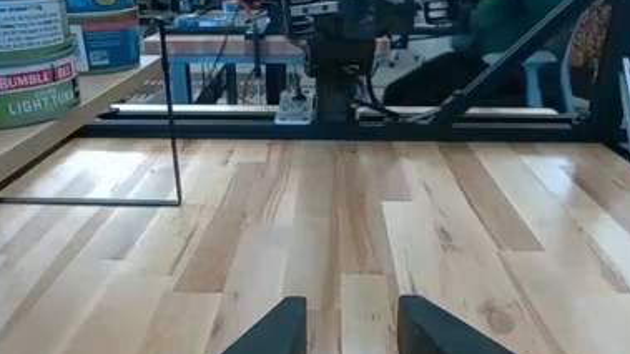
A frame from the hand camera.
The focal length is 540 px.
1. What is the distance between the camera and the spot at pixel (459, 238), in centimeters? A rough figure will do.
48 cm
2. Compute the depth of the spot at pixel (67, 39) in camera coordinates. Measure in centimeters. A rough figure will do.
30 cm
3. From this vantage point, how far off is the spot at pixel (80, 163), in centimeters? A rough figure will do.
66 cm
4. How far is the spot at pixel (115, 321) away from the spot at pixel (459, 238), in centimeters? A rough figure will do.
30 cm
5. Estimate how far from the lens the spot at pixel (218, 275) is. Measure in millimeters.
422 mm
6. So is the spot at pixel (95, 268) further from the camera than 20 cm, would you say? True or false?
True
